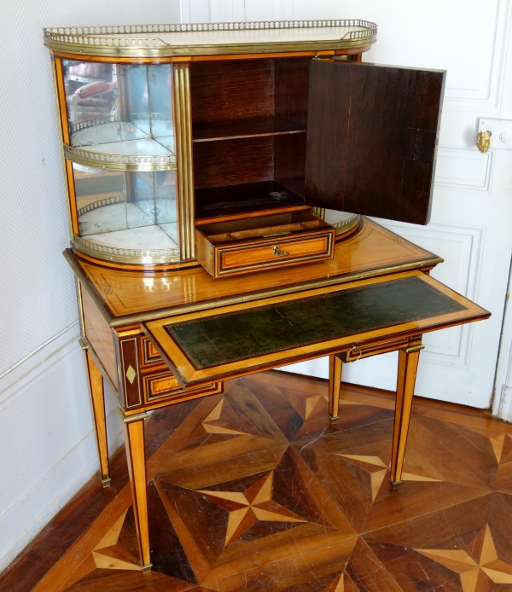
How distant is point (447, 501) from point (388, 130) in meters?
1.05

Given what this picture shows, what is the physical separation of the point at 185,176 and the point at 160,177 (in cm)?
10

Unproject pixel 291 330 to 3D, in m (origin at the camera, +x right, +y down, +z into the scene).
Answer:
(0.07, 0.07, 1.42)

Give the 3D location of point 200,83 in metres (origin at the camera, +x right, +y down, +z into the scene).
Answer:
(-0.15, -0.57, 1.82)

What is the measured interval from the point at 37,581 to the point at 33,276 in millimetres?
743

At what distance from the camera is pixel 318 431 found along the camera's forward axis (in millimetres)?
2184

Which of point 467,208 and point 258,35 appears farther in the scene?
point 467,208

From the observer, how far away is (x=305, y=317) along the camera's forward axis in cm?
147

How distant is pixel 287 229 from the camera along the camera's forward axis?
1702 millimetres

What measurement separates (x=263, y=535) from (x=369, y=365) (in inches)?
32.6

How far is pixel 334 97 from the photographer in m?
1.56

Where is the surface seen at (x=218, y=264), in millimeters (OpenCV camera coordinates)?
(-84, -71, 1532)

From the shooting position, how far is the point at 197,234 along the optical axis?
5.25ft

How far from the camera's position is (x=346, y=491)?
1.92 meters

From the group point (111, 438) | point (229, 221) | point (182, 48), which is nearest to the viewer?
point (182, 48)

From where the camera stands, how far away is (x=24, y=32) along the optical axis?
1.53 meters

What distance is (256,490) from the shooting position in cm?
192

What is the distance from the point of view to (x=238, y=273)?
1.57 metres

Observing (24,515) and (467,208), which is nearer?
(24,515)

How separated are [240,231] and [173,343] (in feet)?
1.34

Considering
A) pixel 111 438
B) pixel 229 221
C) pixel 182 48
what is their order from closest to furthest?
1. pixel 182 48
2. pixel 229 221
3. pixel 111 438

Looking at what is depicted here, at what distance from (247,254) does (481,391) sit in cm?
115
